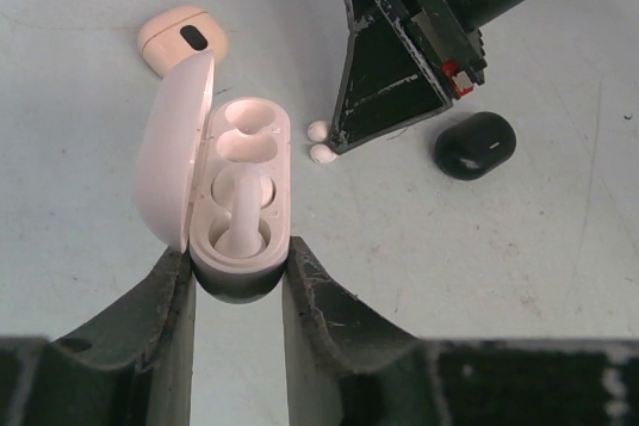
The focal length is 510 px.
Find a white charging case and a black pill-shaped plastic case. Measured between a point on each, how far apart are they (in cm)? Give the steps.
White charging case: at (187, 154), depth ≈ 12.0 cm
Black pill-shaped plastic case: at (475, 146), depth ≈ 33.9 cm
Gap in the image plane ≈ 16.4 cm
Depth gap = 33.9 - 12.0 = 21.9 cm
Distance = sqrt(gap in the image plane^2 + depth gap^2) = sqrt(16.4^2 + 21.9^2) = 27.4 cm
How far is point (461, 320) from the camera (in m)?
0.305
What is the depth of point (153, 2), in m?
0.344
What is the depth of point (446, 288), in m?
0.312
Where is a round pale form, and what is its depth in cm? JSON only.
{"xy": [321, 154], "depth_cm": 32.2}
